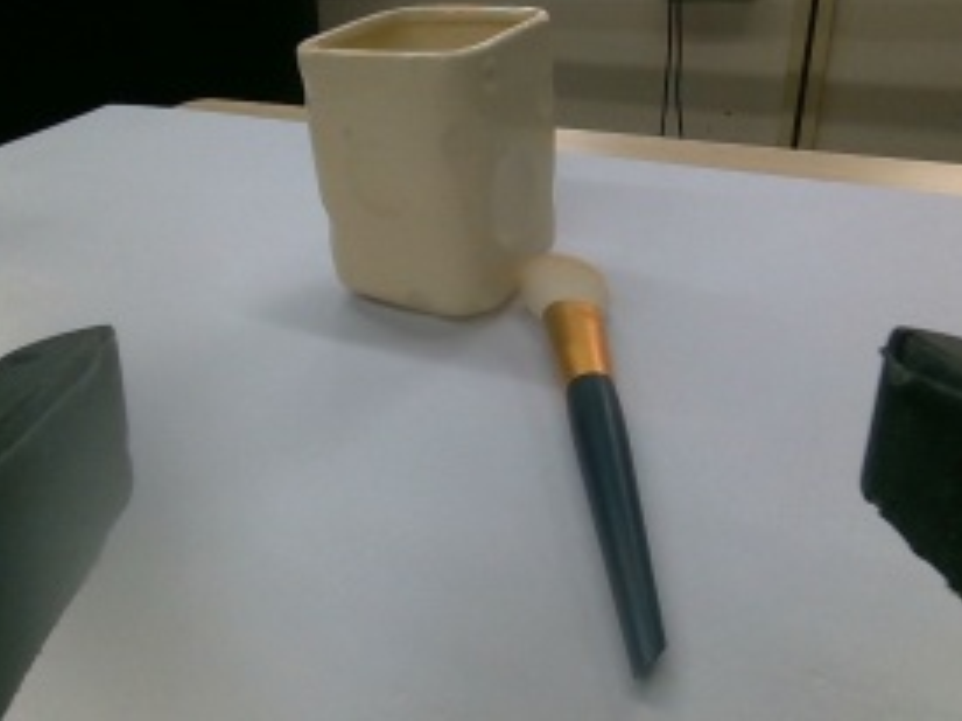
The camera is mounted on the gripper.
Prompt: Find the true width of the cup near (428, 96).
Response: approx. 97 mm

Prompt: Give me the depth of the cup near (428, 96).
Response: approx. 260 mm

